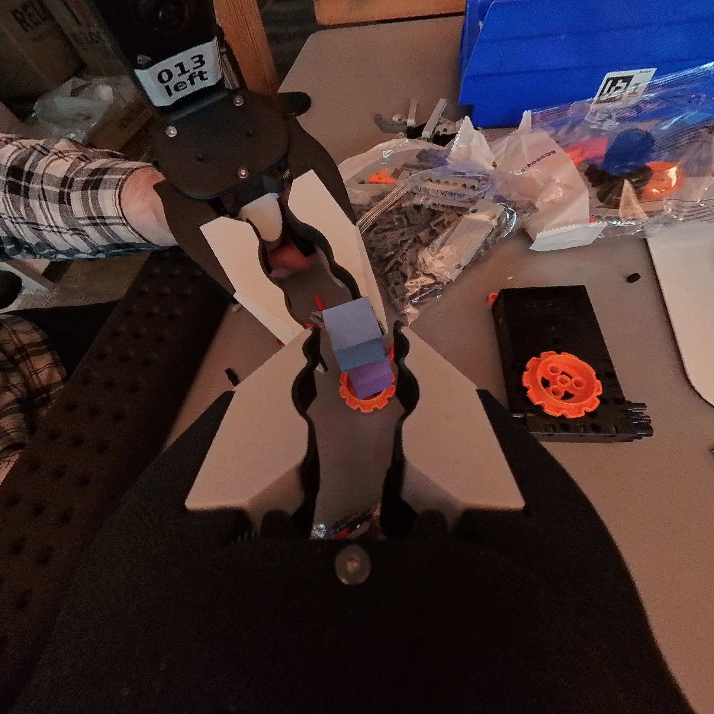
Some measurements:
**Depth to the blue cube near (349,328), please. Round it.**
14cm from the camera.

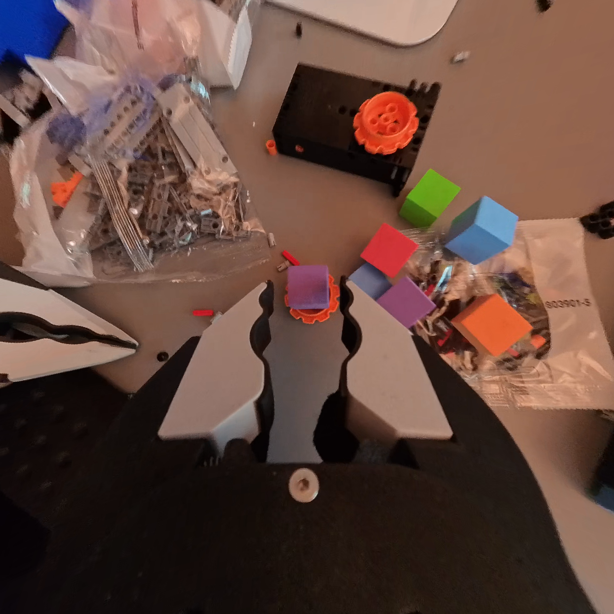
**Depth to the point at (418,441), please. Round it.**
6cm from the camera.

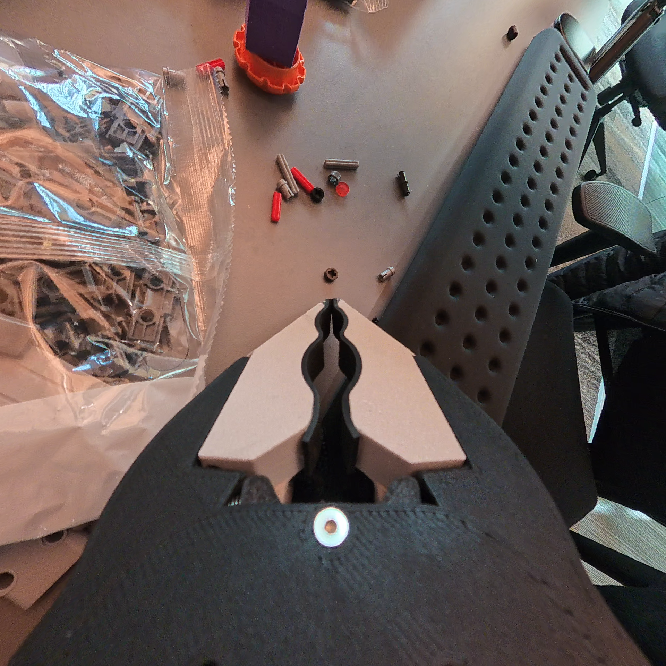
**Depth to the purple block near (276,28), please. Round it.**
14cm from the camera.

